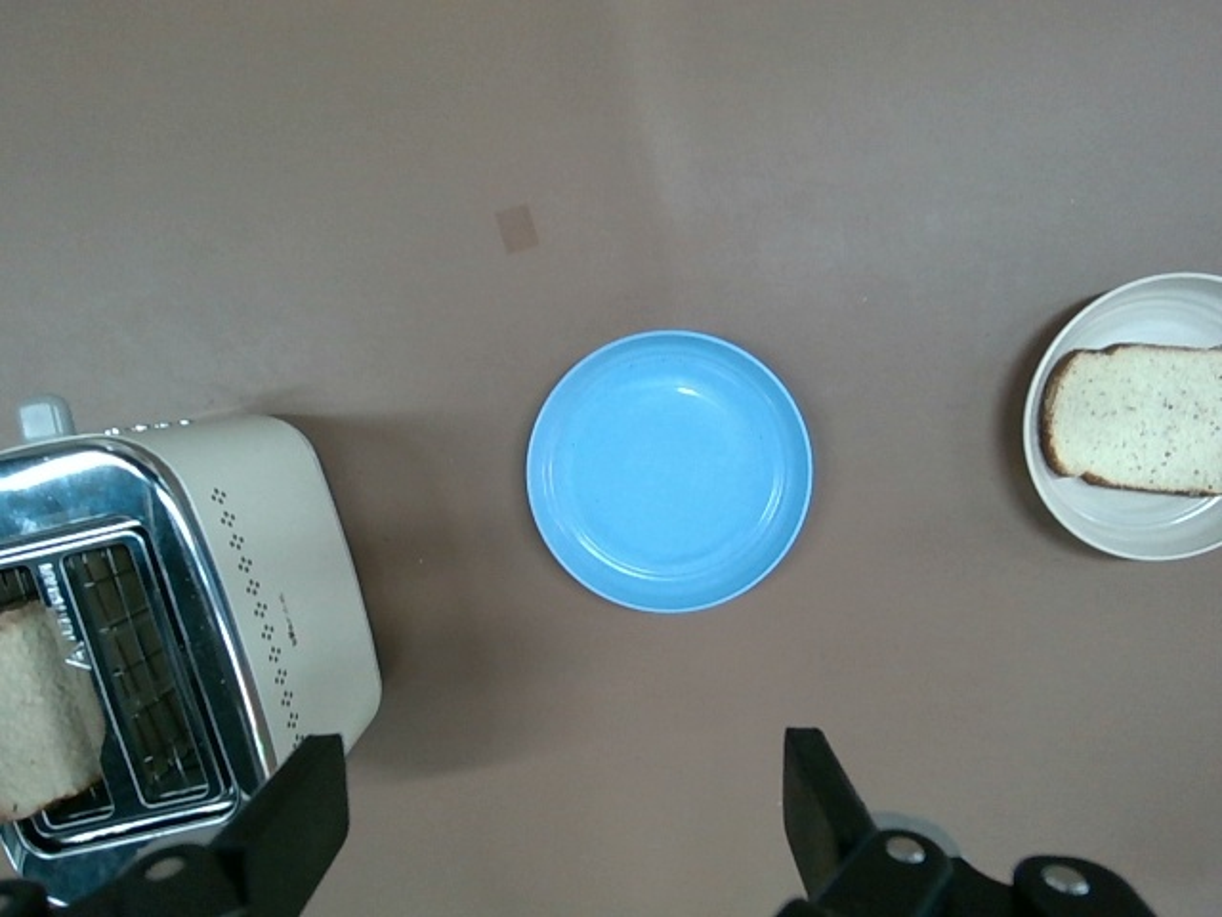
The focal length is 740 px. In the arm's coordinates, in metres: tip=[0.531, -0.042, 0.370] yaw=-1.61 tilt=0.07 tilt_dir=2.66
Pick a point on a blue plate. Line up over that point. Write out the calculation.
Blue plate: at (669, 469)
Spot straight below the gripper: (617, 476)
Error right in the picture ≈ 0.036 m
Error up in the picture ≈ 0.004 m
Picture right, in the arm's axes = (cos(yaw), sin(yaw)) = (cos(-1.61), sin(-1.61)) = (-0.039, -0.999)
Picture up, in the arm's axes = (-sin(yaw), cos(yaw)) = (0.999, -0.039)
Move = error right × picture right + error up × picture up = 0.036 × (-0.039, -0.999) + 0.004 × (0.999, -0.039) = (0.003, -0.036) m
Target = tip + move = (0.531, -0.042) + (0.003, -0.036) = (0.534, -0.078) m
Length of the move = √(0.003² + (-0.036)²) = 0.036 m
Lined up already (within 0.02 m)? 0.036 ≥ 0.02, so no
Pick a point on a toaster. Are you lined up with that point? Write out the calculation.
Toaster: at (231, 575)
Spot straight below the gripper: (617, 476)
Error right in the picture ≈ -0.199 m
Error up in the picture ≈ -0.025 m
Picture right, in the arm's axes = (cos(yaw), sin(yaw)) = (cos(-1.61), sin(-1.61)) = (-0.039, -0.999)
Picture up, in the arm's axes = (-sin(yaw), cos(yaw)) = (0.999, -0.039)
Move = error right × picture right + error up × picture up = -0.199 × (-0.039, -0.999) + (-0.025) × (0.999, -0.039) = (-0.017, 0.200) m
Target = tip + move = (0.531, -0.042) + (-0.017, 0.200) = (0.514, 0.158) m
Length of the move = √((-0.017)² + 0.200²) = 0.201 m
Lined up (within 0.02 m)? 0.201 ≥ 0.02, so no
